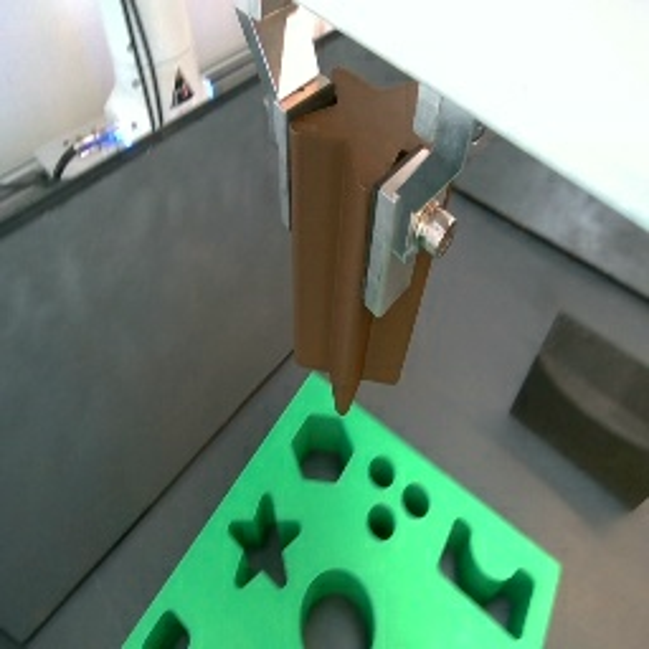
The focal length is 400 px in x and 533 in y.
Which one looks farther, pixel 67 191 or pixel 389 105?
pixel 67 191

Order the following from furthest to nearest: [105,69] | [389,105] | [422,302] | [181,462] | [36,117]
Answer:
[105,69], [36,117], [422,302], [181,462], [389,105]

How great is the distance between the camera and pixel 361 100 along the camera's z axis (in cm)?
13.9

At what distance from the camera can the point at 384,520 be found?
12.78 inches

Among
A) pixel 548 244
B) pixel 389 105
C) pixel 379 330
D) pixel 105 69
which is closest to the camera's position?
pixel 389 105

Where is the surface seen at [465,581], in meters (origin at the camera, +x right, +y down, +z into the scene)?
(0.119, 0.153, 0.316)

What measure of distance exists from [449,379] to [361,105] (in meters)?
0.34

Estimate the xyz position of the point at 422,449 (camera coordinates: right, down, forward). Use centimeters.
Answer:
(10.5, 9.1, 39.4)

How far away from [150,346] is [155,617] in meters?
0.17

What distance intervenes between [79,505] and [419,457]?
0.948 ft

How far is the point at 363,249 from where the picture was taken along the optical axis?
0.13m

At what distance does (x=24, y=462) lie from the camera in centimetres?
31.2

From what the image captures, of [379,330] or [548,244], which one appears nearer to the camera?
[379,330]

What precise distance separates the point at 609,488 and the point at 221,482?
1.199 feet

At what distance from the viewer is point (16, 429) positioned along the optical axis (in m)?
0.31

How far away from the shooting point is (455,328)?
0.47 meters

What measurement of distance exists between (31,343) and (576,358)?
524 millimetres

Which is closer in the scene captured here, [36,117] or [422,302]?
[422,302]

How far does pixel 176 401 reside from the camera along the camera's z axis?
0.38 metres

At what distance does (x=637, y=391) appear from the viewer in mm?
399

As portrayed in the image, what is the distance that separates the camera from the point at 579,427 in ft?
1.18

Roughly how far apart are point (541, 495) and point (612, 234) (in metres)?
0.30

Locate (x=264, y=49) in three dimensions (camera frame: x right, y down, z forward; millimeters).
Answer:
(-16, -63, 120)
